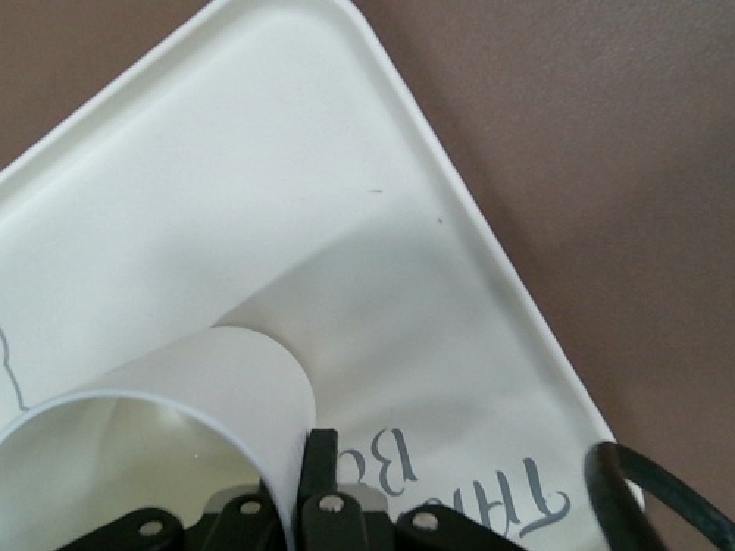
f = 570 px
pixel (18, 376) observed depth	9 inches
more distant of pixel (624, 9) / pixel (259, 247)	pixel (259, 247)
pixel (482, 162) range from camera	7 inches
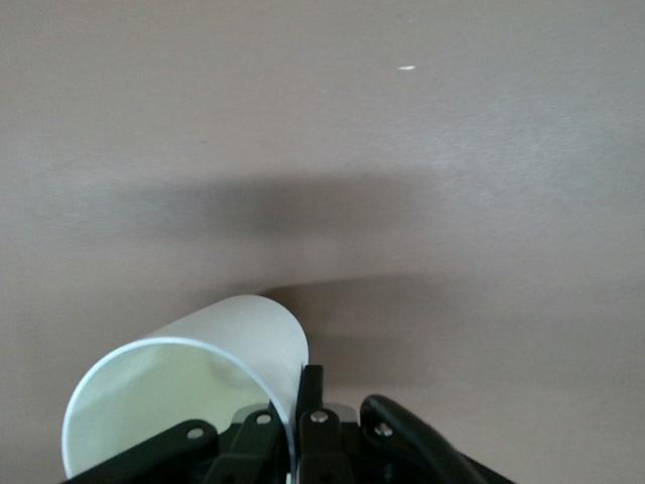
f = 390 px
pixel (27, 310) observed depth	9 inches
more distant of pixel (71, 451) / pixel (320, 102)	pixel (320, 102)
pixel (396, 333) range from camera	8 inches
